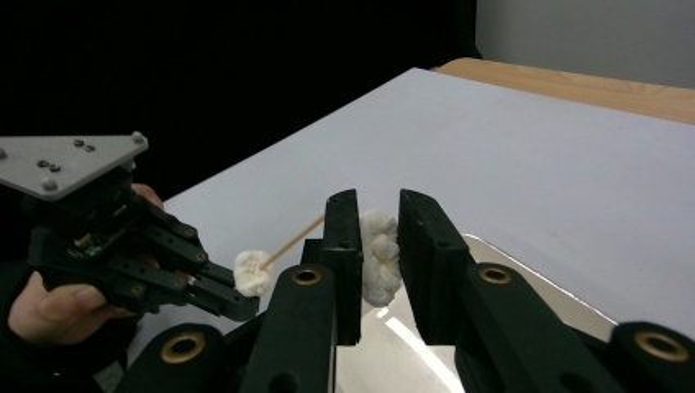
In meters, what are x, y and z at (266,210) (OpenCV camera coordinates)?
(-0.089, 0.015, 0.401)

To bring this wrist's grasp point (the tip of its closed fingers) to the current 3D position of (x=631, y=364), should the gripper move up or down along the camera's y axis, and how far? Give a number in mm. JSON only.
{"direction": "down", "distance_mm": 17}

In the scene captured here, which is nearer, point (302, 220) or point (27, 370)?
point (27, 370)

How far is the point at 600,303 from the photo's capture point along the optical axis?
0.213 m

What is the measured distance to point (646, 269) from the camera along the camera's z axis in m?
0.222

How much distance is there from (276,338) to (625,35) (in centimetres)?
101.6

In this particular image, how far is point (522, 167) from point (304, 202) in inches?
8.73

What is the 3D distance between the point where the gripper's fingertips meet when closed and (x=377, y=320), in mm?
158

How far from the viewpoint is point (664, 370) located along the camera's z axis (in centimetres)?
5.0

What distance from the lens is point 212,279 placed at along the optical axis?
0.229 meters

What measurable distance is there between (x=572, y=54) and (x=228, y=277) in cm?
97.0

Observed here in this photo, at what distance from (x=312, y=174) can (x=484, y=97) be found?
0.242 meters

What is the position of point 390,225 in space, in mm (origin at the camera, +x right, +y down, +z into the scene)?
(13, 8, 103)

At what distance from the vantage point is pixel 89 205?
7.08 inches

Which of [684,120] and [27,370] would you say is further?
[684,120]

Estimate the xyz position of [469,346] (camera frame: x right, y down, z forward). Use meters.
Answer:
(0.025, 0.030, 0.071)

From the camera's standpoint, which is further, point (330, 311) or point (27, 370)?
point (27, 370)

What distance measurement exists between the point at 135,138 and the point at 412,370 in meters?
0.208

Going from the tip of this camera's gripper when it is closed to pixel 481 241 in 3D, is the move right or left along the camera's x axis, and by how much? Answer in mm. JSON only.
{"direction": "right", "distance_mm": 89}

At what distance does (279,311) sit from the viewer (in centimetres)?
6.1

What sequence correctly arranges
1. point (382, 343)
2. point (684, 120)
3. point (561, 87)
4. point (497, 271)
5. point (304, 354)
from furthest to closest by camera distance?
point (561, 87) → point (684, 120) → point (382, 343) → point (497, 271) → point (304, 354)

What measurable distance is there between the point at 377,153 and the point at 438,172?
0.091m

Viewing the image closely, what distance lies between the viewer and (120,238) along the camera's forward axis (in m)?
0.216

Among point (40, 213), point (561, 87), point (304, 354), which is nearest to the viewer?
point (304, 354)

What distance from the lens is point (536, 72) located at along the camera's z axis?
50.3 centimetres

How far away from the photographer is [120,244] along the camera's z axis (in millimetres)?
217

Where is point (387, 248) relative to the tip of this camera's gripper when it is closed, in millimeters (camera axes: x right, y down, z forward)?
(2, 5, -17)
